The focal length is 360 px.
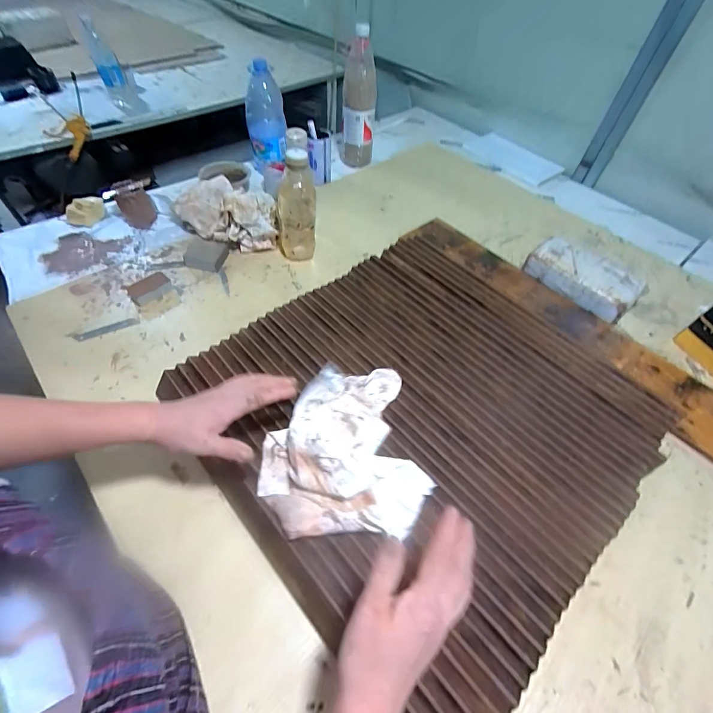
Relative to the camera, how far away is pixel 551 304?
723 millimetres

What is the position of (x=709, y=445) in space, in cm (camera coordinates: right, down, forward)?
(55.3, 14.0, 55.9)

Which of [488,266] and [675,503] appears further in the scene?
[488,266]

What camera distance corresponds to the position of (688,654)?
0.41m

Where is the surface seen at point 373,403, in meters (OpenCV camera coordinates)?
(0.023, 0.065, 0.491)

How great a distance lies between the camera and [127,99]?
3.970ft

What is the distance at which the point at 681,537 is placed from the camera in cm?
48.6

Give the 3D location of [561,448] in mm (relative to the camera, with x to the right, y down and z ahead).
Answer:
(287, 129, 501)

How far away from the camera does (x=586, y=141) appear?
1029 millimetres

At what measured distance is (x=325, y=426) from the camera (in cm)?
46.0

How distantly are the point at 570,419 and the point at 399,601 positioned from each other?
1.271 feet

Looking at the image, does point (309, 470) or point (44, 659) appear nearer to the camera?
point (44, 659)

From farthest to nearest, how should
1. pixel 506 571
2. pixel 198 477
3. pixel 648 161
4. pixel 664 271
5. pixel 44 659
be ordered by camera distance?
pixel 648 161, pixel 664 271, pixel 198 477, pixel 506 571, pixel 44 659

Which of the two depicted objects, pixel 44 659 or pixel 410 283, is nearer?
pixel 44 659

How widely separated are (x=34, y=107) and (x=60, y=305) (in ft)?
3.44

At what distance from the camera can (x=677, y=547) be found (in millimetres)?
478

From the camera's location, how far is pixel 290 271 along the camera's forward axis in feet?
2.48

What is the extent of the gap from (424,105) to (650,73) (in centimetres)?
67.8

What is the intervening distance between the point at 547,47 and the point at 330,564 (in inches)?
58.30

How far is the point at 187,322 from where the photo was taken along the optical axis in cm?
64.9

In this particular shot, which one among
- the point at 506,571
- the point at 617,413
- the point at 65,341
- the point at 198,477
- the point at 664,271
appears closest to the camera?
the point at 506,571

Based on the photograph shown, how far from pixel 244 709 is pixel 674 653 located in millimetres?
479

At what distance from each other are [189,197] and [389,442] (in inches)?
28.66
